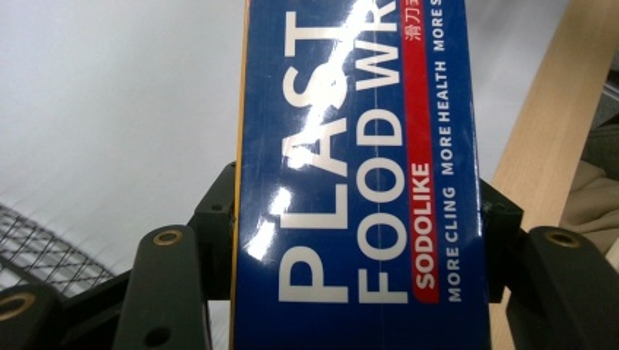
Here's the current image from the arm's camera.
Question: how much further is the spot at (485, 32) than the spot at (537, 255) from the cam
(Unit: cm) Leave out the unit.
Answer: 22.4

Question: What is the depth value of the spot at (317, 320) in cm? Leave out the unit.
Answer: 7.0

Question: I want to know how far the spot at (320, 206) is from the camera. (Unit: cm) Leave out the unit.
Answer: 7.5

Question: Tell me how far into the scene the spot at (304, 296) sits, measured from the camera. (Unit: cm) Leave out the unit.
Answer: 7.1

